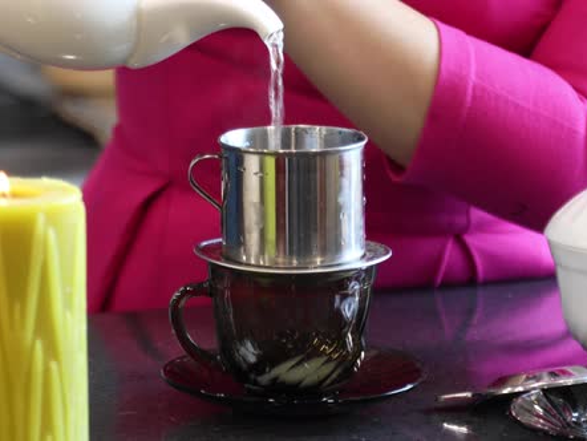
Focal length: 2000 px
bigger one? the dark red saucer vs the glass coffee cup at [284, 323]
dark red saucer
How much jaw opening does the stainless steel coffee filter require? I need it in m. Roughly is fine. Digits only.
0.09
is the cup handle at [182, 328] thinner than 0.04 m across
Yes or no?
Yes
